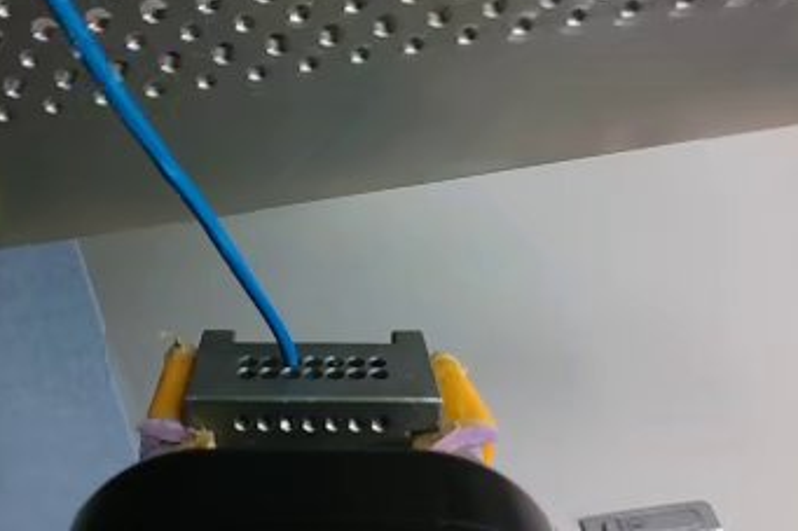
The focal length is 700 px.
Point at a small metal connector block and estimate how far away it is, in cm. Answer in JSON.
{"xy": [354, 401], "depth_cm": 11.1}
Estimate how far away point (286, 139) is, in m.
0.291
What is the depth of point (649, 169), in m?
0.537
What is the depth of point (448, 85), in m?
0.278
